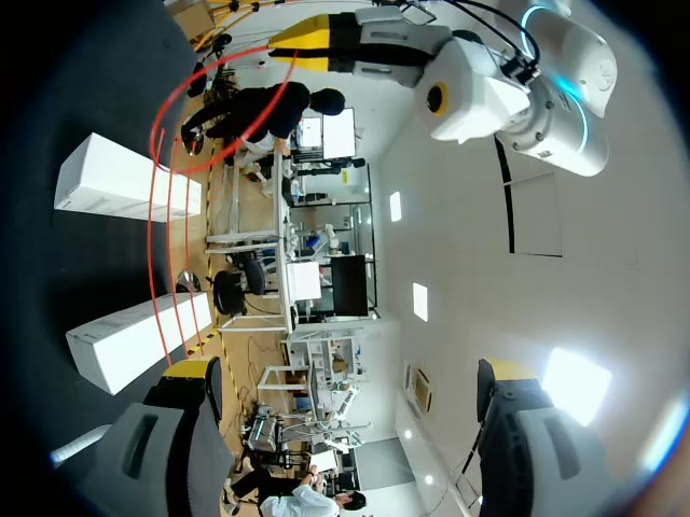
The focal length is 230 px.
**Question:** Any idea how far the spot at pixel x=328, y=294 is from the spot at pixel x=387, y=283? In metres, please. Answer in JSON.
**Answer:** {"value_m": 1.60}

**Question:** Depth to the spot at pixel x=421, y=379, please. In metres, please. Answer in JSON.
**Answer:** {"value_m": 3.61}

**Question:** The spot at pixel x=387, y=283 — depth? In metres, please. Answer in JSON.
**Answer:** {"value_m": 5.83}

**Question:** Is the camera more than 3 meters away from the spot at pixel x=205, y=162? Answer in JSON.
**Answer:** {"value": false}

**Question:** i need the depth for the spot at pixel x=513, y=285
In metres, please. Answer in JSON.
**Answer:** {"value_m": 1.59}

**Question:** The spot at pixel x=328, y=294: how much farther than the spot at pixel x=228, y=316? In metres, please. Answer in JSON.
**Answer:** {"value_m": 3.94}

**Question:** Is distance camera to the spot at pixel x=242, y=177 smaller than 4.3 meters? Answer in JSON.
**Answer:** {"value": true}

